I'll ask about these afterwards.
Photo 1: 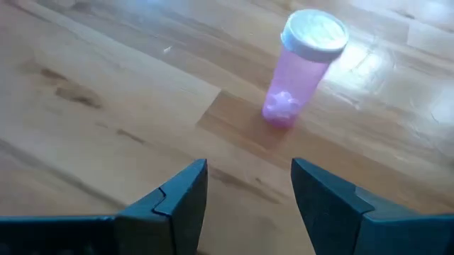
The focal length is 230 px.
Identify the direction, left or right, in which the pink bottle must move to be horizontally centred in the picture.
left
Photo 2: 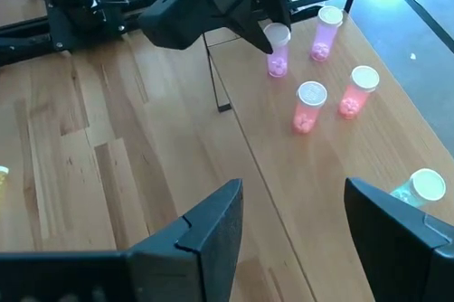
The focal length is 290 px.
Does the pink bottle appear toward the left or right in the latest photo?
right
